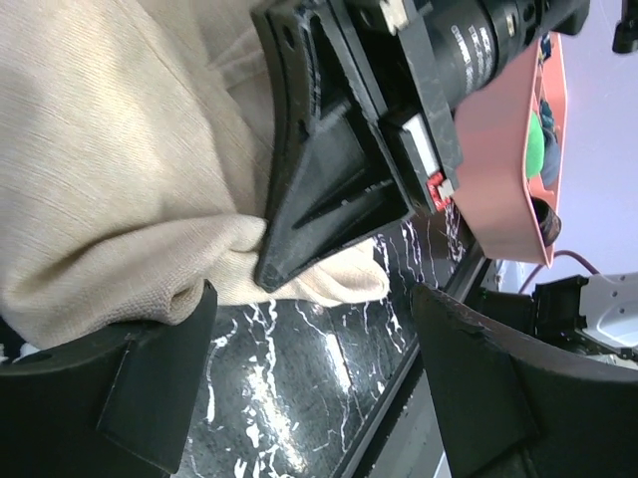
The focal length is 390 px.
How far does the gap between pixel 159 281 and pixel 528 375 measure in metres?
0.10

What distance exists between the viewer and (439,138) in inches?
5.89

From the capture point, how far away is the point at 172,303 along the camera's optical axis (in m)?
0.11

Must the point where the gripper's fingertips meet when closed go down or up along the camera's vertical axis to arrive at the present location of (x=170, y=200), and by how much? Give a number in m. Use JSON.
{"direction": "up", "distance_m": 0.036}

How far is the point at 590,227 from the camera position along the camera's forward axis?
25.98 inches

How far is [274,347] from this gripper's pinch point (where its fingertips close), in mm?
89

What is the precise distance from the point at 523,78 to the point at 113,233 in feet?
1.39

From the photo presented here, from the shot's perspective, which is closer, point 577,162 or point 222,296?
point 222,296

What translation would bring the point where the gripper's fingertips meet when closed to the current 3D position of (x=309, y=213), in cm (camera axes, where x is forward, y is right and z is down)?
(2.5, -0.3, -3.2)

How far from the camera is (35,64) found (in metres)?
0.11

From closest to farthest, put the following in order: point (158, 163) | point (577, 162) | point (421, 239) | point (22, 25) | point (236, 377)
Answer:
point (22, 25), point (158, 163), point (236, 377), point (421, 239), point (577, 162)

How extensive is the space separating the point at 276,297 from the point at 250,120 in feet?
0.29

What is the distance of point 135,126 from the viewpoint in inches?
5.35

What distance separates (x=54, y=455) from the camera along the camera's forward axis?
0.06 m

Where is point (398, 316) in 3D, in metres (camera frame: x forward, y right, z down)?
(0.350, 0.070, 0.066)

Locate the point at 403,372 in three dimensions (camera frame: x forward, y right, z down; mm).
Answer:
(360, 77, 121)

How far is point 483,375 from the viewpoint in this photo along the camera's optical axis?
0.289 feet

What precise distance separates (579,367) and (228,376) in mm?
165

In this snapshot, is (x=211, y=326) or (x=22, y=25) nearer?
(x=22, y=25)

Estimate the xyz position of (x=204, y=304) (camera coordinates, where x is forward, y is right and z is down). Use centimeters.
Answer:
(13.4, -4.0, 2.1)

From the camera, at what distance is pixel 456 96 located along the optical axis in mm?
156

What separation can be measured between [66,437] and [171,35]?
150 millimetres

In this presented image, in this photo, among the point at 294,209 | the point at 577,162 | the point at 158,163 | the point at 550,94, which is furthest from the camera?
the point at 577,162

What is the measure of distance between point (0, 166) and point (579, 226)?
2.559ft

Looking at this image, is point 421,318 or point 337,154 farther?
point 337,154

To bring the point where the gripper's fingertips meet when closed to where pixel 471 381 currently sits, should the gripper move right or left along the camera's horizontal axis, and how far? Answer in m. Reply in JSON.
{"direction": "right", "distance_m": 0.039}

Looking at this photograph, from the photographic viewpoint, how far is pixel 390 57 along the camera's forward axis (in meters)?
0.14
